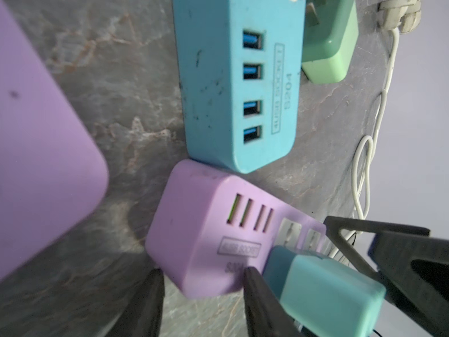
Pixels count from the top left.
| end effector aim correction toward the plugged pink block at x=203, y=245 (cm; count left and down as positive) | [+0, -3] |
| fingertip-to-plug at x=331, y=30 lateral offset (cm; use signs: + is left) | -8 |
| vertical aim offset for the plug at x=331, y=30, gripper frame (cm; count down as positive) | -11 |
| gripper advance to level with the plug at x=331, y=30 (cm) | 8 |
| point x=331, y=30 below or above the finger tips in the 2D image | above |
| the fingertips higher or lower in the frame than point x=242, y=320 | higher |
